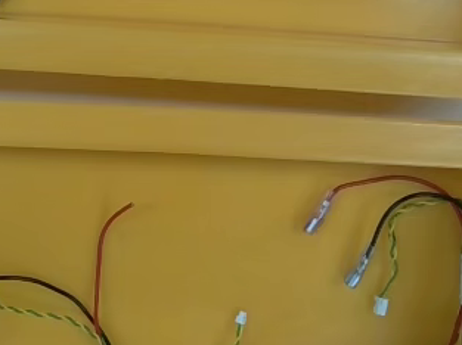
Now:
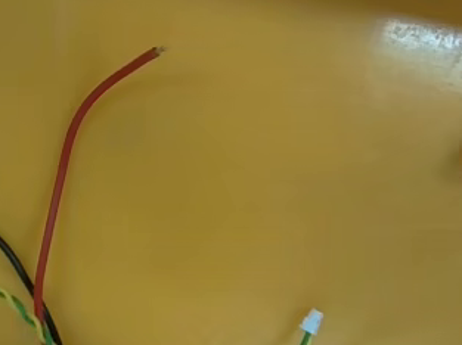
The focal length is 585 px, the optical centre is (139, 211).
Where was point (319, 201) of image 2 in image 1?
[229, 255]
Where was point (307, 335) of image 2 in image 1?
[240, 325]
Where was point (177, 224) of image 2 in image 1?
[160, 277]
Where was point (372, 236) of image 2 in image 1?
[261, 268]
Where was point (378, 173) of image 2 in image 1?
[256, 236]
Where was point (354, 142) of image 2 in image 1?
[240, 224]
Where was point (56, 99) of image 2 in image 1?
[91, 227]
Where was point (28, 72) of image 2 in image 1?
[76, 217]
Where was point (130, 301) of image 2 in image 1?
[143, 319]
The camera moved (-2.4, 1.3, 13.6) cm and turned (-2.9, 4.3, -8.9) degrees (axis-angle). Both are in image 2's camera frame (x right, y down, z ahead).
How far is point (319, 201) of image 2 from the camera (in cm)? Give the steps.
In image 1: (229, 255)
Lens distortion: small
Corrected for the turn = (229, 255) rotated by (2.9, -4.3, 8.9) degrees = (179, 235)
Parallax in x = 179 - 319 = -140 px
Pixels from centre = 179 - 139 = 40 px
Depth = (focal length × move right - pixels from centre × move ahead) / parallax = (585 × (-2.4) - 40 × 13.6) / (-140) = (-1404 - 544) / (-140) = -1948 / (-140) = 13.9 cm
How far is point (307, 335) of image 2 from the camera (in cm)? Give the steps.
In image 1: (240, 325)
Lens distortion: small
Corrected for the turn = (240, 325) rotated by (2.9, -4.3, 8.9) degrees = (179, 304)
Parallax in x = 179 - 307 = -128 px
Pixels from centre = 179 - 139 = 40 px
Depth = (focal length × move right - pixels from centre × move ahead) / parallax = (585 × (-2.4) - 40 × 13.6) / (-128) = (-1404 - 544) / (-128) = -1948 / (-128) = 15.2 cm
